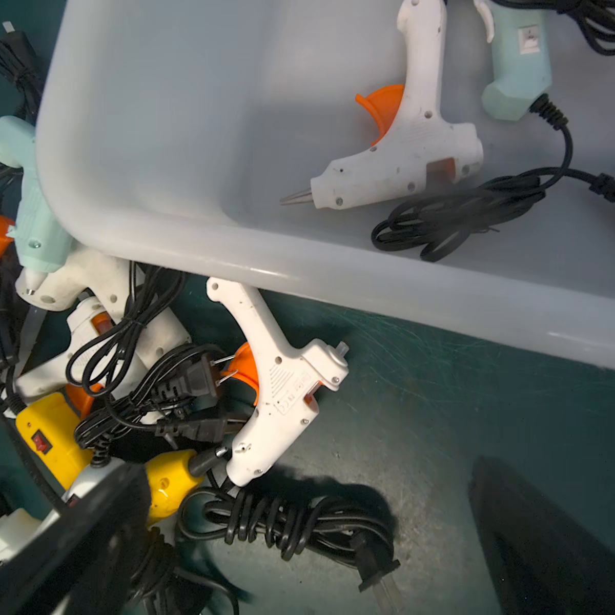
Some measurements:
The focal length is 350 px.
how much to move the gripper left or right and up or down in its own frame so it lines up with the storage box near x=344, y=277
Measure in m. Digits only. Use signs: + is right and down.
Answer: [0.01, -0.04]
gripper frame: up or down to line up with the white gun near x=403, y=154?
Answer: up
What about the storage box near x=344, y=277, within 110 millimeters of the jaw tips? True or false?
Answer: true
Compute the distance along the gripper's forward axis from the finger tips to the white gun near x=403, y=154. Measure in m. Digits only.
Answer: 0.16
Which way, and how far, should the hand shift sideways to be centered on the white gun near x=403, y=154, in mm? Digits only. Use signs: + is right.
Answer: 56
